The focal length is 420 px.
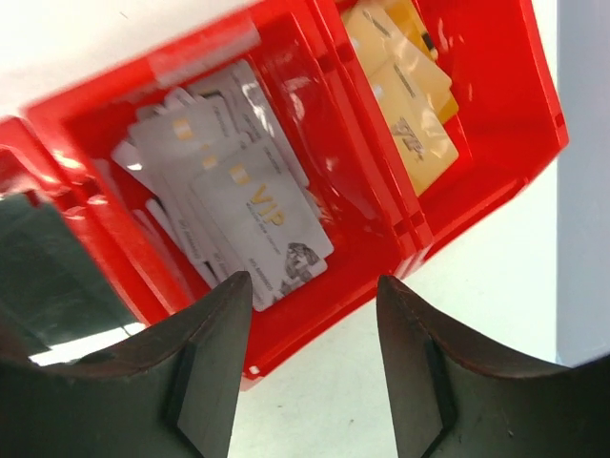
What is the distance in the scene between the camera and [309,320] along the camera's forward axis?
0.247 m

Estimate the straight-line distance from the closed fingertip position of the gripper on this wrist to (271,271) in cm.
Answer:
11.4

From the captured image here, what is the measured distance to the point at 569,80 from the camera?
344 mm

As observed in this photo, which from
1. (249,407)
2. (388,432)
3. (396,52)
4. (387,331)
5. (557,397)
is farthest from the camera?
(388,432)

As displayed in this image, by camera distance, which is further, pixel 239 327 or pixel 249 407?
pixel 249 407

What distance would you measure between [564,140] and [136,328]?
10.95 inches

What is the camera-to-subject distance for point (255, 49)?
233 millimetres

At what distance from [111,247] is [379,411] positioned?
10.25 inches

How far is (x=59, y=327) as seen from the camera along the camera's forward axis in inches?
9.00

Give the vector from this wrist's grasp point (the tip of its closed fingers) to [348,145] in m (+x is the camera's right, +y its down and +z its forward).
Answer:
(0.019, -0.059, 0.053)

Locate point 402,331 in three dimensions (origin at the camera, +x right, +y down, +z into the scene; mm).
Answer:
(24, 25, 102)

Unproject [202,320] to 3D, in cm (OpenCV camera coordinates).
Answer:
(-2.3, 2.1, 9.6)

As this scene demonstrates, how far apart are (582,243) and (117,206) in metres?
0.386

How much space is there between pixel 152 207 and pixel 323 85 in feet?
0.391

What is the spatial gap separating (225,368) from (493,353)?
64mm

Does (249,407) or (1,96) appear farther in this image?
(249,407)

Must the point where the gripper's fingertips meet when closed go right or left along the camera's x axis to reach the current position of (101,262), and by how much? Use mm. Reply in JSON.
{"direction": "left", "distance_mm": 84}

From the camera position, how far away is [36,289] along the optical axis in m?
0.221

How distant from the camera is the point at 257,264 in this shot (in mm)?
258

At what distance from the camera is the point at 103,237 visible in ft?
0.543

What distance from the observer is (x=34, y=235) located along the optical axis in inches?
8.50

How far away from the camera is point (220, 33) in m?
0.164

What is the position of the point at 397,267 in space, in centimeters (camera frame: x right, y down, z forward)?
(5.2, 2.2, 23.1)

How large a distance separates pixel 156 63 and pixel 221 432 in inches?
5.21

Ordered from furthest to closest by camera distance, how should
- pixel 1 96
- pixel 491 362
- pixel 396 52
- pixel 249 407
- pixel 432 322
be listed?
1. pixel 249 407
2. pixel 396 52
3. pixel 1 96
4. pixel 432 322
5. pixel 491 362

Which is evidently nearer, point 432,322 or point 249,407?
point 432,322

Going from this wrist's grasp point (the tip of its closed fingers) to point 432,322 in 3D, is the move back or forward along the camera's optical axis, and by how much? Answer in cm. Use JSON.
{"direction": "back", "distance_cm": 5.6}
